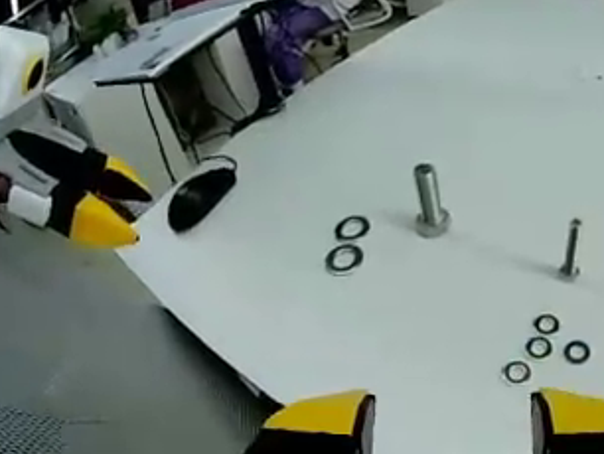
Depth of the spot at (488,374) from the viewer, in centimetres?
Maybe 25.2 centimeters.
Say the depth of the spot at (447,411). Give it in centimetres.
Looks like 24.5 centimeters.
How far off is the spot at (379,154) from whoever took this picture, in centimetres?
I'd estimate 49.4 centimeters.
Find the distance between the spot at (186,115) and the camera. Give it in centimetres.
Its depth is about 254.6 centimeters.
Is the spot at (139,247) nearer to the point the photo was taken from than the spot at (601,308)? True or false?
false
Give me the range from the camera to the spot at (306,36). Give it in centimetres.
215.7 centimeters.
